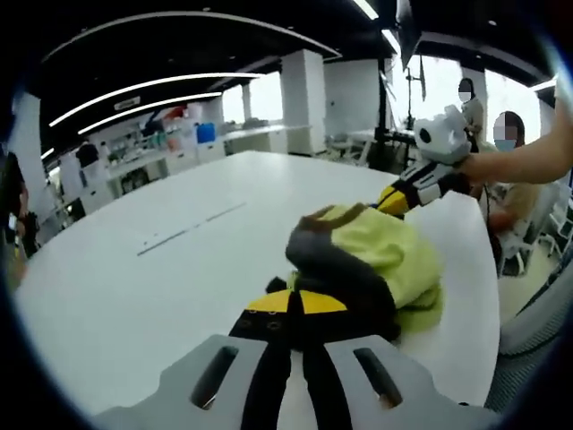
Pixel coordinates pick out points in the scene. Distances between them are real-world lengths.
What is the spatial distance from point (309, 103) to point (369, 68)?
1951 millimetres

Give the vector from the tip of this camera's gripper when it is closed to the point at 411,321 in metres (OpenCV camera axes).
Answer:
(0.129, 0.068, 0.027)

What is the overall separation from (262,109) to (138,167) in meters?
4.334

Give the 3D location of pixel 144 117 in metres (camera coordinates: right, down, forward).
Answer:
(-4.718, -2.942, 4.033)

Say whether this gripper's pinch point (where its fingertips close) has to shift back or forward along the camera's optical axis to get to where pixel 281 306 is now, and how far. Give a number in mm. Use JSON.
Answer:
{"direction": "back", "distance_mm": 33}

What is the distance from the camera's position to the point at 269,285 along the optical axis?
0.213 m

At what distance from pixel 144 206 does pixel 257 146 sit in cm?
278.3

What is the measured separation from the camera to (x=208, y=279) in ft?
0.802

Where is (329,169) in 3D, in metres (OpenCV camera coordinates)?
(0.125, -0.151, 0.673)

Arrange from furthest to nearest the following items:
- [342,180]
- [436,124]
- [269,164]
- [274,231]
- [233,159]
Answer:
[233,159] → [269,164] → [342,180] → [274,231] → [436,124]

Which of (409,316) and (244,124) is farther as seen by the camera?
(244,124)

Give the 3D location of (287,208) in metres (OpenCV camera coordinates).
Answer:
(-0.015, -0.007, 0.424)

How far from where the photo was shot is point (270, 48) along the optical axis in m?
3.292

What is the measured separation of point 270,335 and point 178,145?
2.454 metres

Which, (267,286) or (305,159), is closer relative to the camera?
(267,286)

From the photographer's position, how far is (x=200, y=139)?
2.181 meters

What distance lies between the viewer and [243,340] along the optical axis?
0.202 feet

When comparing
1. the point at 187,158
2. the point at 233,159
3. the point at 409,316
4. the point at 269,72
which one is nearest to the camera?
the point at 409,316

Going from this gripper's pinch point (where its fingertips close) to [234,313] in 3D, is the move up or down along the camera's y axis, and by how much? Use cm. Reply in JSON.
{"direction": "down", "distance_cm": 7.1}

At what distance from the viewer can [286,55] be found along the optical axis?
11.312 feet

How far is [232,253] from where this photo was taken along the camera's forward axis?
0.296m

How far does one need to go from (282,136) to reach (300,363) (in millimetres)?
3225

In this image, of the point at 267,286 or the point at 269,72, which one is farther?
the point at 269,72

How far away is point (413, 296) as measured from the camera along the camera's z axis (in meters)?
0.140

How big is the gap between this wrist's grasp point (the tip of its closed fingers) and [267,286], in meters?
0.103

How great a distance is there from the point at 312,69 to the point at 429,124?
178.70 inches

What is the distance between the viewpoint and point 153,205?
1.614 feet
